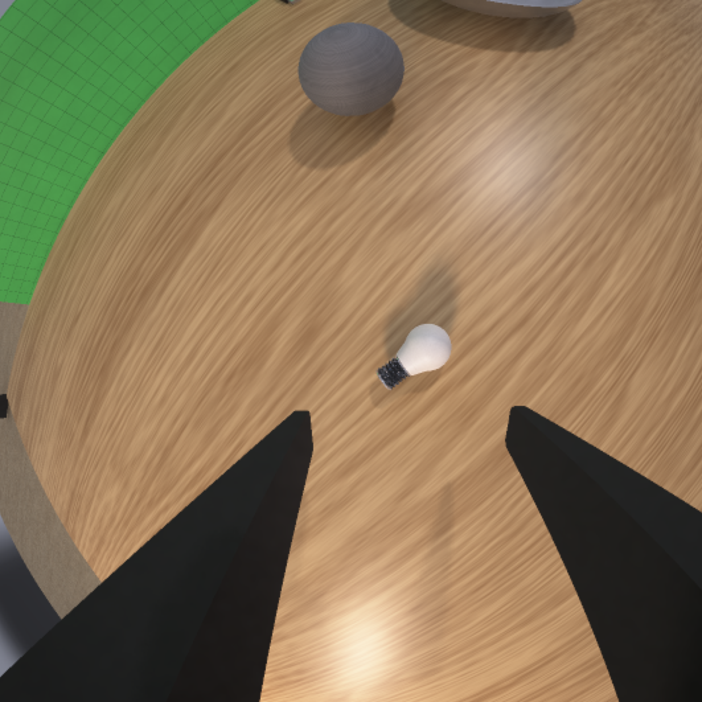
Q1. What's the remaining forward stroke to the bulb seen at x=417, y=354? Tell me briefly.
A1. Approx. 2.0 inches.

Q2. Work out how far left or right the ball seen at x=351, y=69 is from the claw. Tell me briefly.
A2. 1.0 inches left or so.

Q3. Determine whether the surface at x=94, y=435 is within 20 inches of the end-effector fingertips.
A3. yes

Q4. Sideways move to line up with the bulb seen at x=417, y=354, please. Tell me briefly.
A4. Close to 0.3 inches right.

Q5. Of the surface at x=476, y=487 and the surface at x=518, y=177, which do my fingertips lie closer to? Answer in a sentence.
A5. The surface at x=476, y=487 is the closer one.

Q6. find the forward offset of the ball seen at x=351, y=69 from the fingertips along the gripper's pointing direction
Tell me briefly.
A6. Roughly 2.6 inches ahead of the tips.

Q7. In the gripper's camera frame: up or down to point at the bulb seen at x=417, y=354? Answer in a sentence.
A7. Camera frame says up.

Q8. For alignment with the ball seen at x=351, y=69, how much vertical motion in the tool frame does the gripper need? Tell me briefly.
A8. Around 6.7 inches up, I think.

